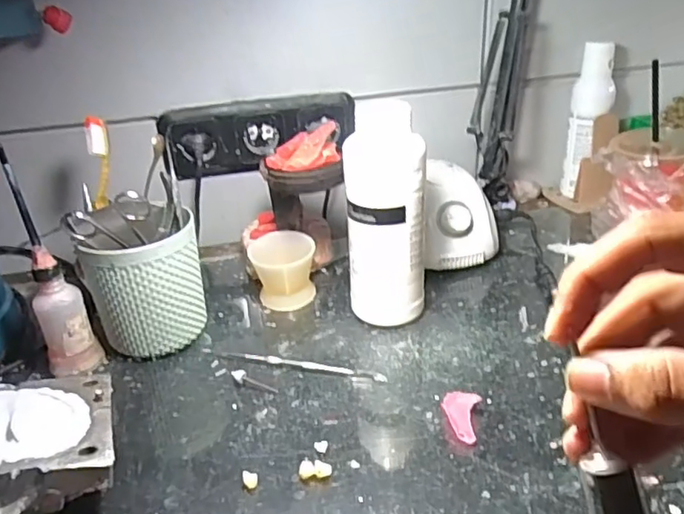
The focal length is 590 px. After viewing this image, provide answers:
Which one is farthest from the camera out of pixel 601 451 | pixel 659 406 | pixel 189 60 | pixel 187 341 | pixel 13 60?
pixel 189 60

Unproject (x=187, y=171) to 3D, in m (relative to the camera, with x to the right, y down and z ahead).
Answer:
(-0.173, -0.096, 0.659)

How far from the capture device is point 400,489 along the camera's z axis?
0.377 m

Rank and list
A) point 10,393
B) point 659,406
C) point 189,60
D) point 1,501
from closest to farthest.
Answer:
point 659,406 → point 1,501 → point 10,393 → point 189,60

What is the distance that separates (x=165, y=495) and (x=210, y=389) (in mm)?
101

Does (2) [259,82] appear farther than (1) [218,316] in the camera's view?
Yes

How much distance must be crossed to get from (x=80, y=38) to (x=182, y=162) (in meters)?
0.157

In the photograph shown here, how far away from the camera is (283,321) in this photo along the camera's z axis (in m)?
0.550

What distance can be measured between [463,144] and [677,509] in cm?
47.9

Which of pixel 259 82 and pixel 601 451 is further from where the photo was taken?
pixel 259 82

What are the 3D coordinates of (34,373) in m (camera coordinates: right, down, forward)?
(-0.259, 0.098, 0.497)

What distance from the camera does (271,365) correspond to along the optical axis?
0.487 m

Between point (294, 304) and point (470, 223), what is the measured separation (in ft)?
0.628

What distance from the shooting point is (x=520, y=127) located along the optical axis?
73.9 cm

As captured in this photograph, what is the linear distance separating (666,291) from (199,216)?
1.827 ft

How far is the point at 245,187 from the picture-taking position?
0.725 metres

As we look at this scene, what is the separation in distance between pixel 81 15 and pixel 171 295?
0.325 m

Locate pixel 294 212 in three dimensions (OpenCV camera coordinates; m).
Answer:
(-0.049, -0.047, 0.613)

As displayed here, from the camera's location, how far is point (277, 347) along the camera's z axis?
0.513 meters

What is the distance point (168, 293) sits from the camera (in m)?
0.484

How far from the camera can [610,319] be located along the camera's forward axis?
0.207m

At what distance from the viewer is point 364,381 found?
46.8 cm

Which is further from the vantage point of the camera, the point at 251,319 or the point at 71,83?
the point at 71,83
